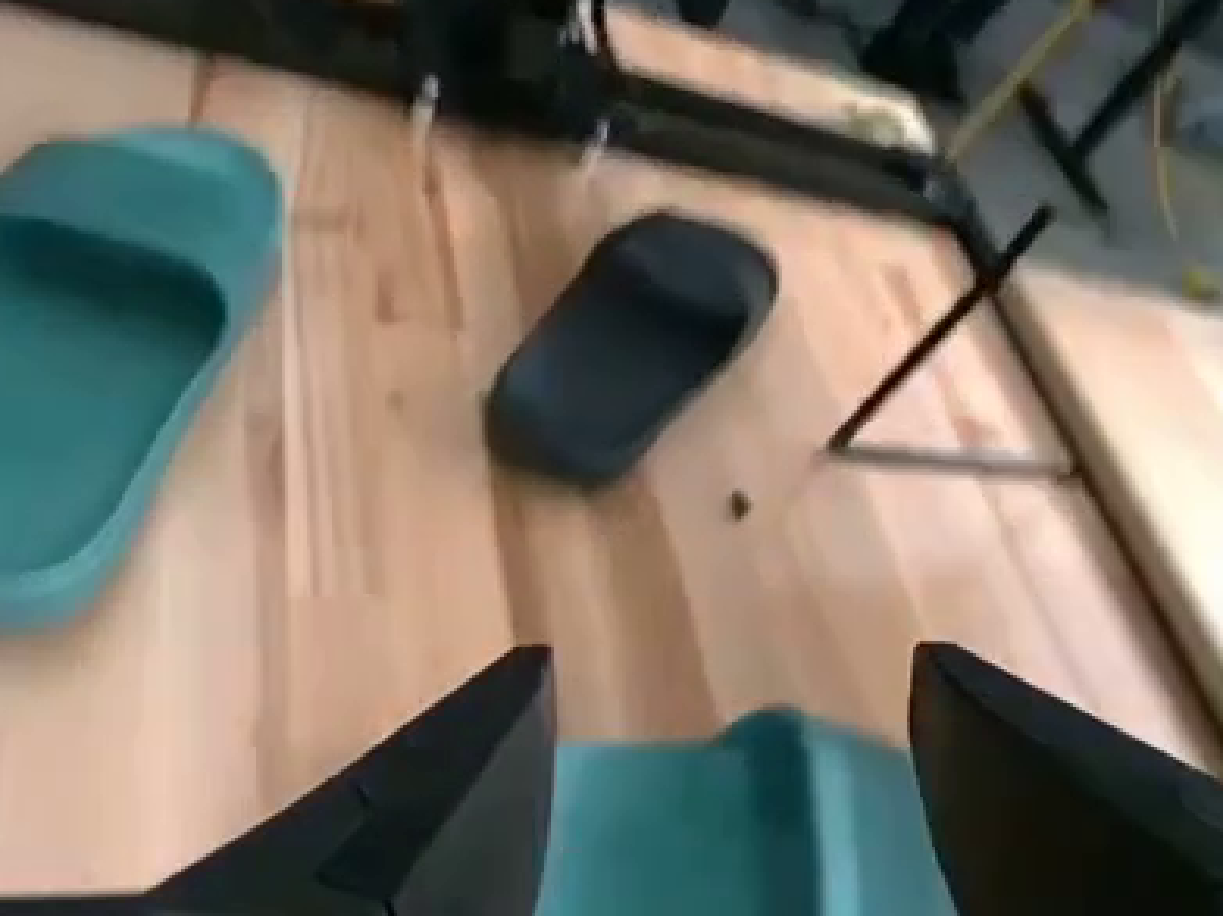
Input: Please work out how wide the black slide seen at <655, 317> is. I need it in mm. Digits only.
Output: 83
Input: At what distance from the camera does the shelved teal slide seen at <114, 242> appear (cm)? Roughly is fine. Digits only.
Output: 38
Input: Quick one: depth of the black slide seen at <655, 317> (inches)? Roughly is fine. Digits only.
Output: 21
